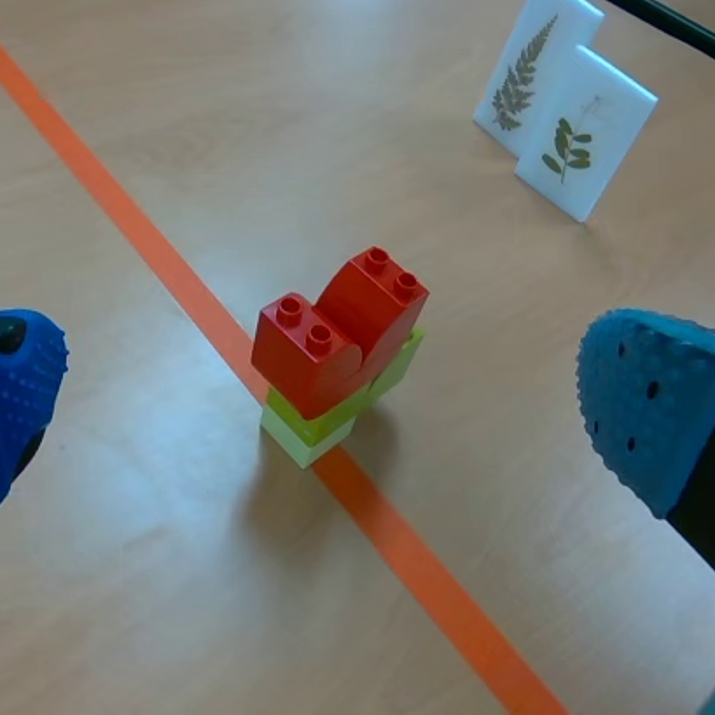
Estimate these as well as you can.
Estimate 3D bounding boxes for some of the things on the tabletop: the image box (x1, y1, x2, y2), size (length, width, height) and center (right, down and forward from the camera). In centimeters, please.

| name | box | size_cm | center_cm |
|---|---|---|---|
| red and green toy block | [252, 246, 428, 469] | [7.5, 3.5, 9.7] | [-0.7, 0.4, 29.4] |

